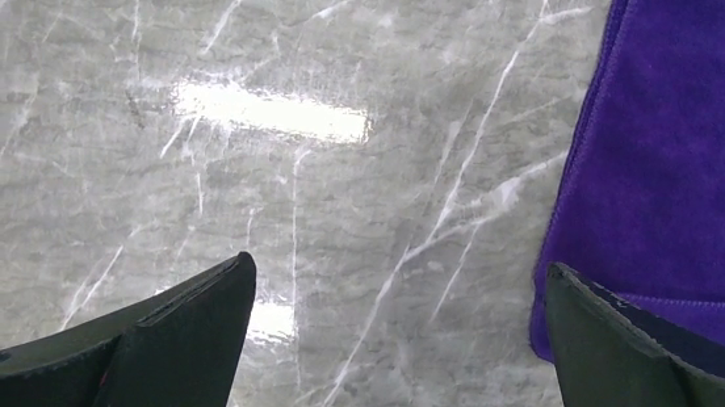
**Fingertips to the purple towel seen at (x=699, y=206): how far in centimeters? Answer in a sentence.**
The distance from the fingertips to the purple towel is 21.0 centimetres.

